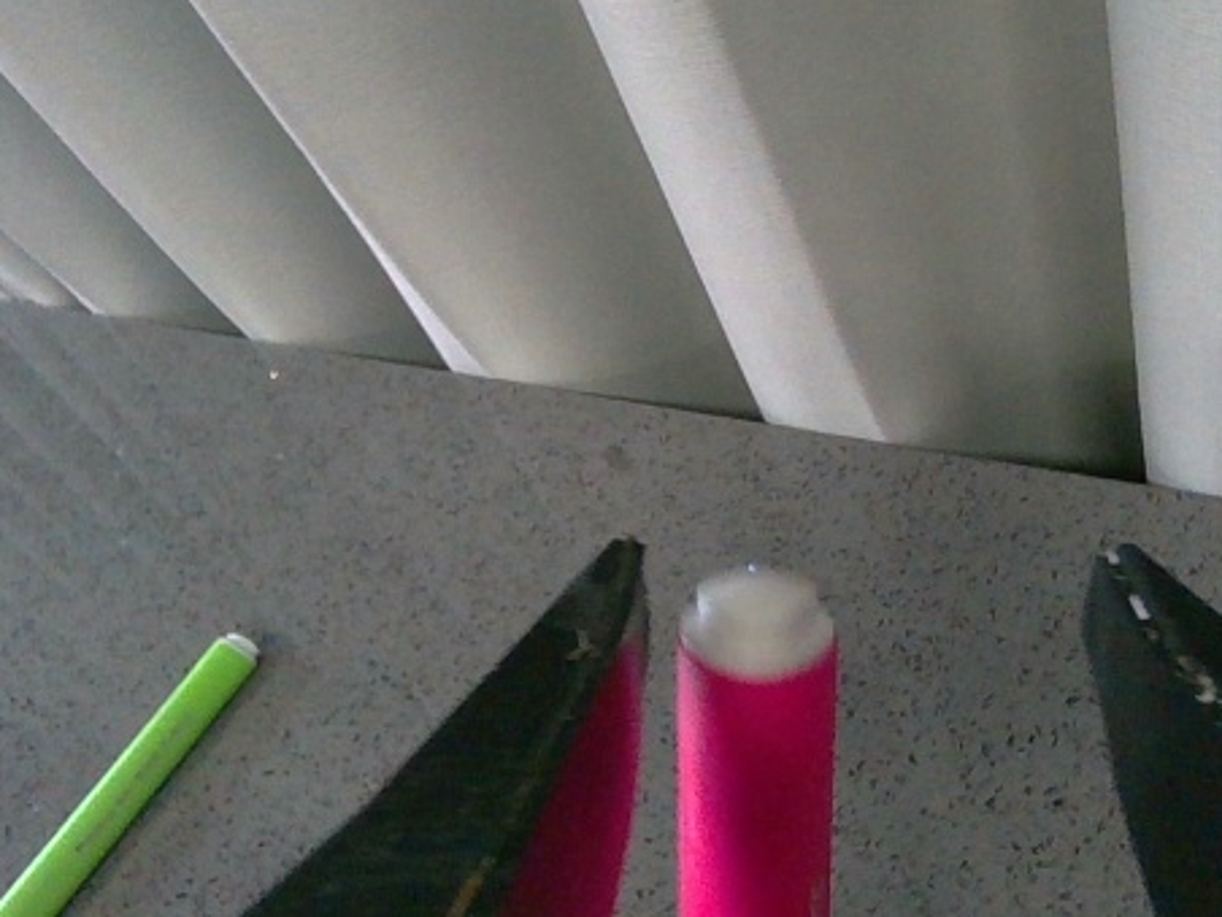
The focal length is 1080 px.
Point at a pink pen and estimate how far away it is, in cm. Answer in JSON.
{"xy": [755, 666], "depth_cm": 9.6}
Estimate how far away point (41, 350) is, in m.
0.604
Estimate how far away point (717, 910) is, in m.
0.103
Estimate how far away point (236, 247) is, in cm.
47.3
